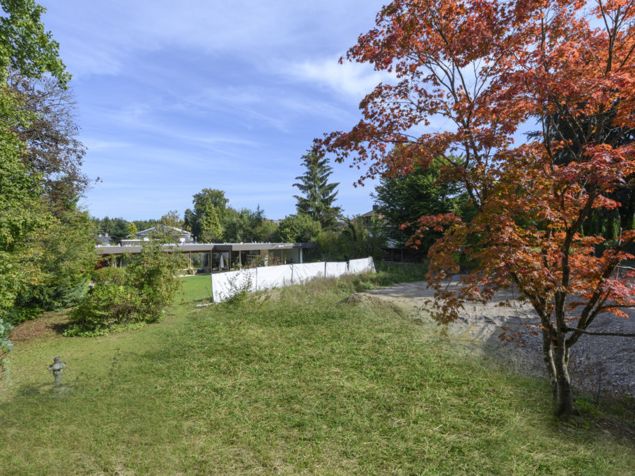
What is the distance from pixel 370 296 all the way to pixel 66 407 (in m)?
8.31

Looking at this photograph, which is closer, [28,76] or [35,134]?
[28,76]

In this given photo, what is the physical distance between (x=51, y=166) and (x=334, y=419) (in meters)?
12.7

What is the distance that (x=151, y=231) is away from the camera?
9.96 meters

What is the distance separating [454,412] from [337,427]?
4.96 ft

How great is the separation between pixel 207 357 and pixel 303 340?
204 centimetres

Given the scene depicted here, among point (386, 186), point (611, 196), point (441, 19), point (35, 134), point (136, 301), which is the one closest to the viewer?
point (441, 19)

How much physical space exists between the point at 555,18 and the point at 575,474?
192 inches

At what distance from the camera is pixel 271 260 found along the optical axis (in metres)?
21.7

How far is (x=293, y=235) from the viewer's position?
97.7 feet

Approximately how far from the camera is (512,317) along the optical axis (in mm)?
8965

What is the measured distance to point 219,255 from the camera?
2666 centimetres

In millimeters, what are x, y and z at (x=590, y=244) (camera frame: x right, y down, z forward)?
(3892, 99, 4666)

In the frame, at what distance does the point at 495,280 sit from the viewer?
141 inches

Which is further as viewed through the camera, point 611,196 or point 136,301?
point 611,196

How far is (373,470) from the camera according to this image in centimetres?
305

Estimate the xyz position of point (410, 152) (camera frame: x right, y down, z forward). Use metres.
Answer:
(1.25, -1.16, 4.36)

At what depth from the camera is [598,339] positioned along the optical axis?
6.64 metres

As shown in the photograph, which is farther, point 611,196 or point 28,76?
point 611,196

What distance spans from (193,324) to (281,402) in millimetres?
5283

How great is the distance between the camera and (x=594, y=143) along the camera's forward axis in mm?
3910

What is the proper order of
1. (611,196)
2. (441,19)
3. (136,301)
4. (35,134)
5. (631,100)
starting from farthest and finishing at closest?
(611,196), (35,134), (136,301), (441,19), (631,100)

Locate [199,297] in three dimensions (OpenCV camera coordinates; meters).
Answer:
(-4.83, 2.44, 12.99)
